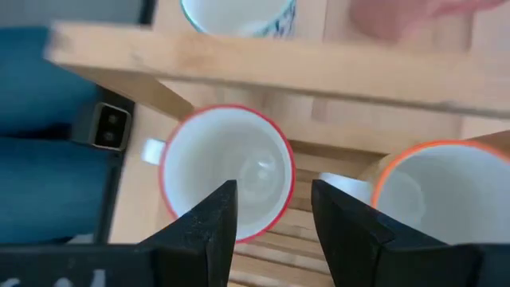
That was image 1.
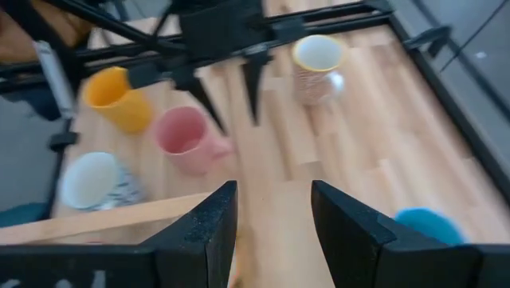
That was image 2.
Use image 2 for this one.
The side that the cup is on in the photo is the left.
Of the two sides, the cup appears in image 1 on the right.
